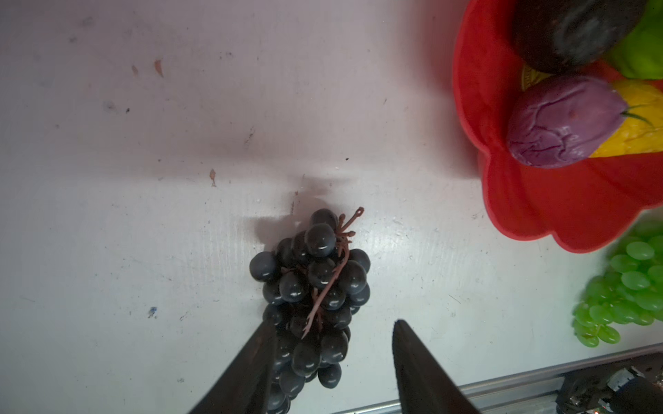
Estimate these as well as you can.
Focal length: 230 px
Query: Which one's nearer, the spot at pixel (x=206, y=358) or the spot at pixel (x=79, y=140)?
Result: the spot at pixel (x=79, y=140)
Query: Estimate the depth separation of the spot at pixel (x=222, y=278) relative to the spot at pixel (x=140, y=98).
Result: 4.2 centimetres
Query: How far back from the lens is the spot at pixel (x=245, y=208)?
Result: 16.5 centimetres
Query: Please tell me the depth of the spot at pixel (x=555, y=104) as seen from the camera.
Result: 14.7 centimetres
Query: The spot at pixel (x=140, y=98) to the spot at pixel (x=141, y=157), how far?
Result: 3.3 centimetres
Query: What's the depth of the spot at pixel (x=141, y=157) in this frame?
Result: 14.3 centimetres
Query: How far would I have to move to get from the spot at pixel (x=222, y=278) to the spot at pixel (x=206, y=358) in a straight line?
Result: 7.3 centimetres
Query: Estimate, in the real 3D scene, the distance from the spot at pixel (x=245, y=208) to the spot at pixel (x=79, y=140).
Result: 9.7 centimetres
